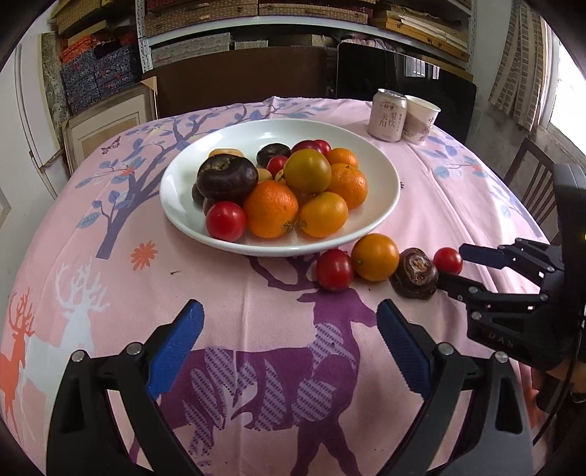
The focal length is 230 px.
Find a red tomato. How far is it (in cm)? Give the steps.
Pixel: (334, 270)
Edges: (315, 272), (353, 268)
Size in the image = √((353 − 315)² + (272 − 268)²) = 38 px
Physical size ≈ 2.7 cm
Distance from the camera = focal length × physical size / size in the image = 230 × 2.7 / 38 = 16.3 cm
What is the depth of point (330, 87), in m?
0.91
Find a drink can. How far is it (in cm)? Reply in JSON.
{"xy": [387, 115], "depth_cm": 31.4}
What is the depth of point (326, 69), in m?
0.84
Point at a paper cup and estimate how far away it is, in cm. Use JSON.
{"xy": [421, 119], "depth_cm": 30.9}
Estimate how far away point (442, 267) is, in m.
0.16
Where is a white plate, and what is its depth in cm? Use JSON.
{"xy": [182, 204], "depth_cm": 20.6}
